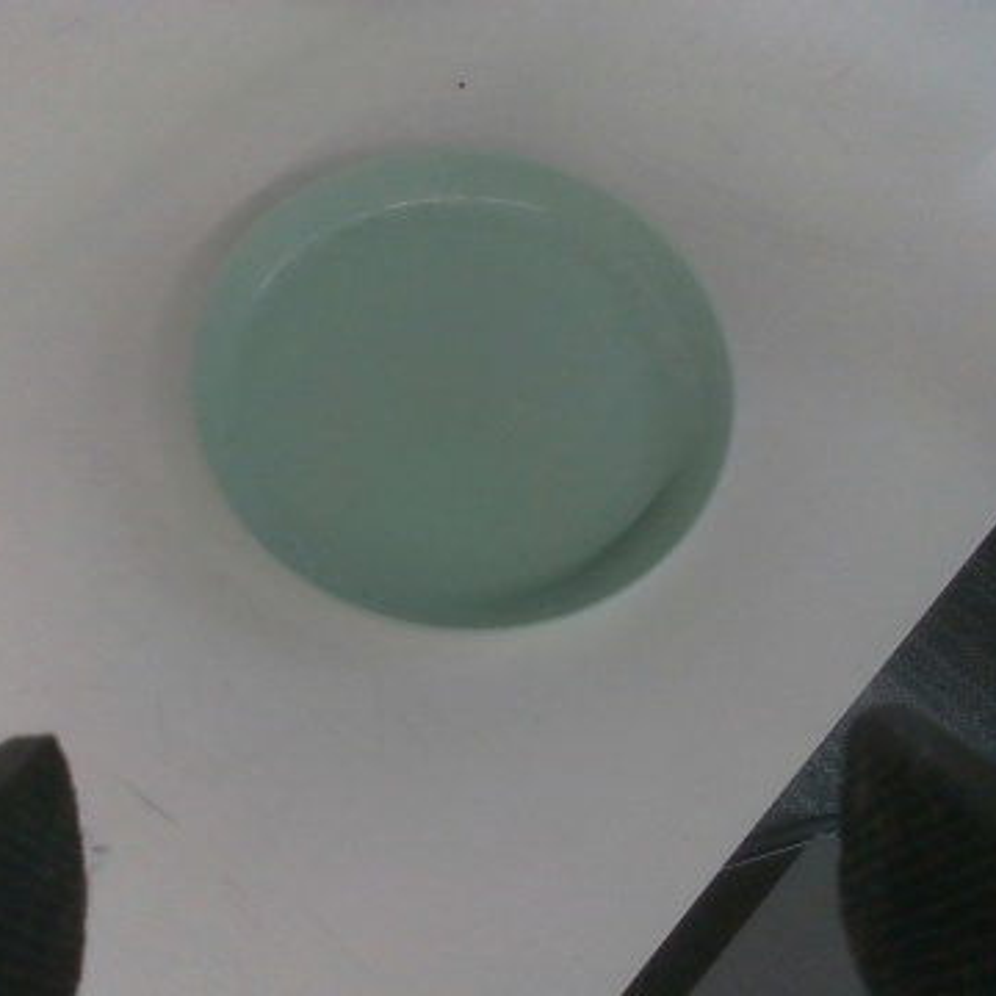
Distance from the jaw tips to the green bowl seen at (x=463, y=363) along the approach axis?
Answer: That'd be 333 millimeters.
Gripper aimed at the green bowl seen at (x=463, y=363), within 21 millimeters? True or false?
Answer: false
